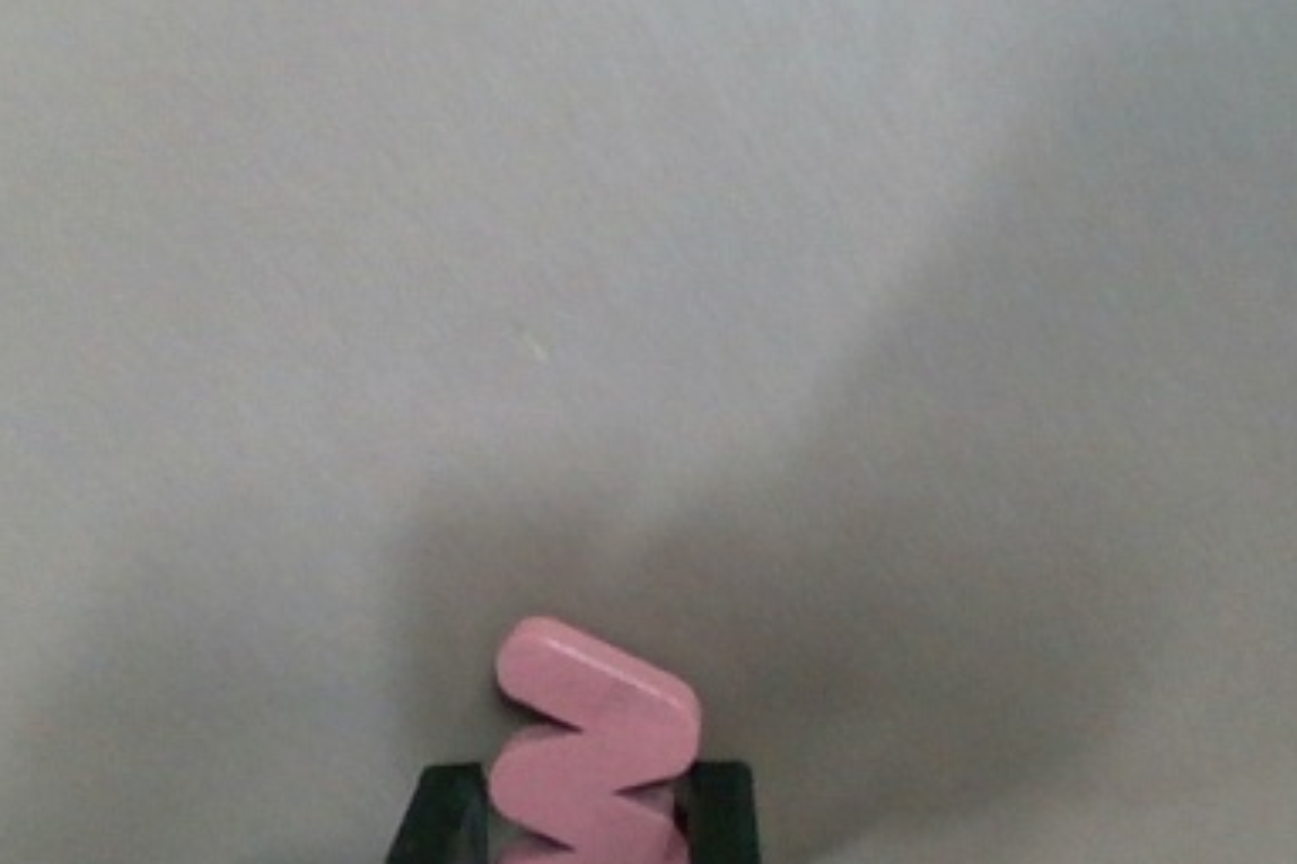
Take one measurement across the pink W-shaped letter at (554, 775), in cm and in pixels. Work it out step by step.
True size ~ 1.9 cm
Endpoints: (493, 771), (658, 784)
Size in pixels = sqrt((658 - 493)**2 + (784 - 771)**2) = 166 px
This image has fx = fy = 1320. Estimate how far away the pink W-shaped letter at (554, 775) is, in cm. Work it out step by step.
Distance = focal length * true size / size in pixels = 1320 * 1.9 / 166 = 15.1 cm
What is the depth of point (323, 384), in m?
0.159
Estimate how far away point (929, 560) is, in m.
0.157
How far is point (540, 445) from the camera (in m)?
0.158
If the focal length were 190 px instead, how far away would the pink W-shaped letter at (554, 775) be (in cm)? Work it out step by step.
Distance = focal length * true size / size in pixels = 190 * 1.9 / 166 = 2.2 cm
